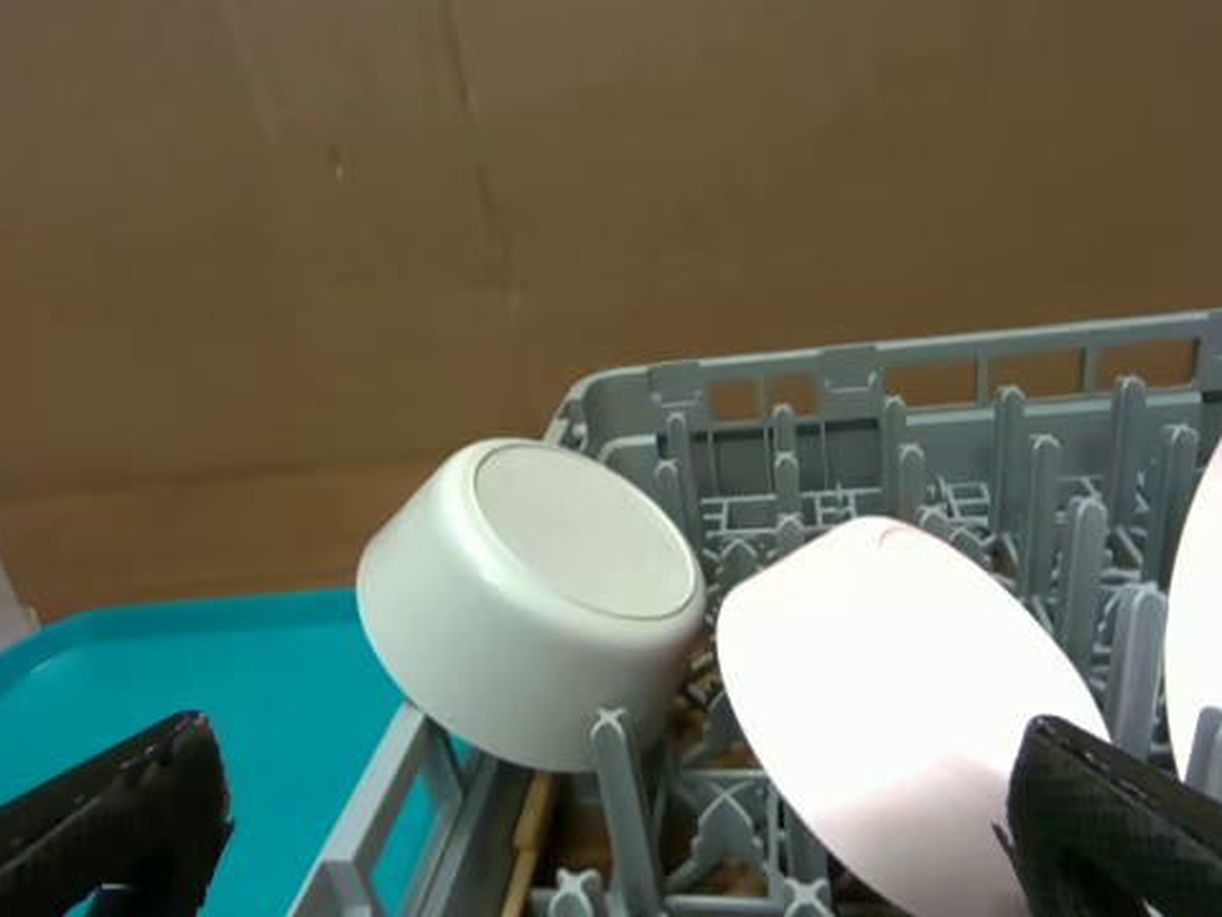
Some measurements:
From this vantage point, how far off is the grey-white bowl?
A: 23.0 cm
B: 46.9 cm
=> A: 23.0 cm
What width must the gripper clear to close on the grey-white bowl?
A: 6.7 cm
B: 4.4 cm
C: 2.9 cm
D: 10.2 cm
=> D: 10.2 cm
